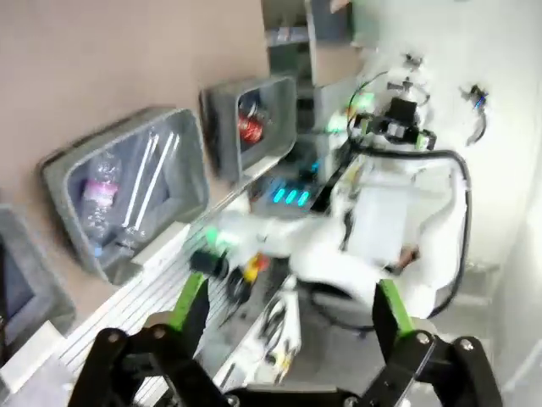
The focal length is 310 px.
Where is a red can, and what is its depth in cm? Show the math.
Location: (251, 129)
Opposite edges: (245, 141), (253, 119)
Size in pixels = sqrt((253 - 245)^2 + (141 - 119)^2) = 23 px
Physical size ≈ 6.3 cm
Depth = focal length * physical size / size in pixels = 310 * 6.3 / 23 = 84.9 cm
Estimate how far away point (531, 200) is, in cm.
237.0
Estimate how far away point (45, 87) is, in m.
0.355
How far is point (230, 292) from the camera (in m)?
1.128
